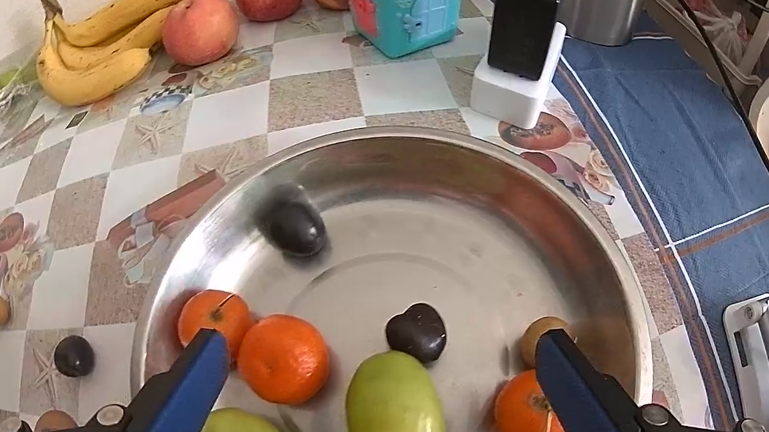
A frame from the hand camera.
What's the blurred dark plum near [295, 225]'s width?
3.4 centimeters
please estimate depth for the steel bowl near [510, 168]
19.3 centimeters
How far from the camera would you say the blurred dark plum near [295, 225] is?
19.7 centimeters
